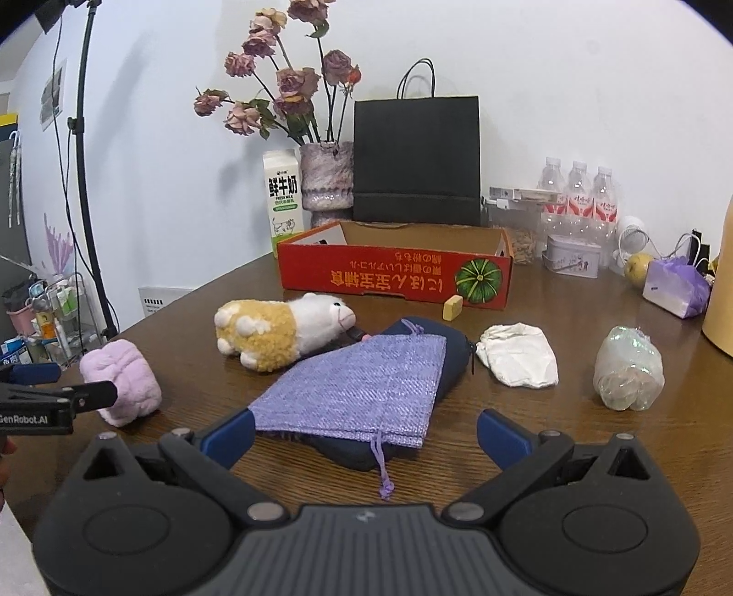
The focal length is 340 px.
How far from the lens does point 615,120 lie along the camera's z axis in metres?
0.527

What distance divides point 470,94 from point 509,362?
624 millimetres

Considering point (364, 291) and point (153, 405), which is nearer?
point (153, 405)

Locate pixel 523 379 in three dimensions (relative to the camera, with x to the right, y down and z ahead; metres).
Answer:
(0.130, 0.065, 0.254)

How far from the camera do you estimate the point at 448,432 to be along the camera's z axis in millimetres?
216

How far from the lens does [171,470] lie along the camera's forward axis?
6.9 centimetres

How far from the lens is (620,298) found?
45.3 cm

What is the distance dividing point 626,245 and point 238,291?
762 millimetres

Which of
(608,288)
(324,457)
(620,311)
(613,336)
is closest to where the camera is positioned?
(324,457)

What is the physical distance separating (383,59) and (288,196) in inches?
15.59

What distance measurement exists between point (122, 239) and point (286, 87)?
3.333 ft

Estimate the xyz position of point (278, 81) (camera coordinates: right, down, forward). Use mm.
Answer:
(-161, -409, 530)

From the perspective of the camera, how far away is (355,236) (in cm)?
68.1

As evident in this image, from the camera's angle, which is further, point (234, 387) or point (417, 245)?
point (417, 245)

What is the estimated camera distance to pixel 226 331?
304mm

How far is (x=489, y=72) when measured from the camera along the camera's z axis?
592 mm

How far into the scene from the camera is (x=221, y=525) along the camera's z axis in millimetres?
45

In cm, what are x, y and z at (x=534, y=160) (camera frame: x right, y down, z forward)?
(36.1, -30.6, 63.4)

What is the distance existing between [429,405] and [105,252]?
1.563 metres

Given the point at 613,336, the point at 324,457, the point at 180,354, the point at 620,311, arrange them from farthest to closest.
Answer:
the point at 620,311
the point at 180,354
the point at 613,336
the point at 324,457

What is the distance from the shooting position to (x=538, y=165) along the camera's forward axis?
636 mm

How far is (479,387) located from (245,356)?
19.9cm
